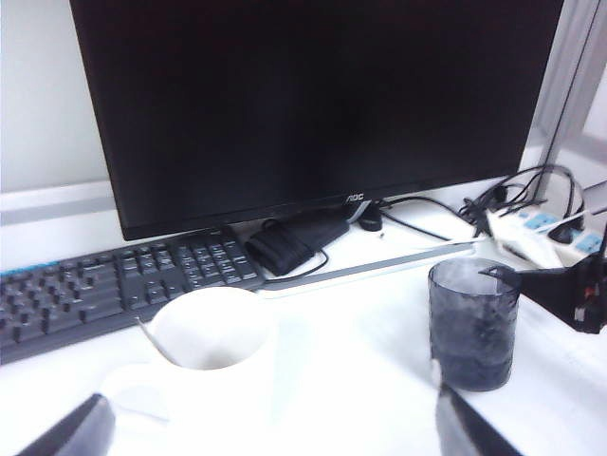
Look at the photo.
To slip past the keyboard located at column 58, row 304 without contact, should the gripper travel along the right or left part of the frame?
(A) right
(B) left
(A)
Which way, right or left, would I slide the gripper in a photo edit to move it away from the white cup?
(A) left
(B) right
(B)
